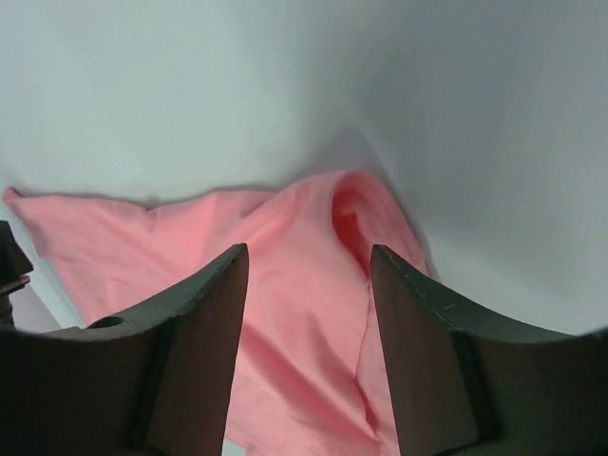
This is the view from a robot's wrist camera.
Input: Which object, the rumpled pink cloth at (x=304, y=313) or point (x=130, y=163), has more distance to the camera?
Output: Ranking the rumpled pink cloth at (x=304, y=313) and point (x=130, y=163) by depth, the farther comes out as point (x=130, y=163).
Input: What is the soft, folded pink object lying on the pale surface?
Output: It is a piece of pink cloth.
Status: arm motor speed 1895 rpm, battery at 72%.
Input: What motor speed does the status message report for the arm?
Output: The arm motor speed is reported as 1895 rpm.
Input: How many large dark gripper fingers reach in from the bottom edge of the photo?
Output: Two large dark gripper fingers reach in from the bottom edge.
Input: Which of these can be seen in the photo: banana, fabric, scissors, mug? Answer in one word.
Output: Fabric
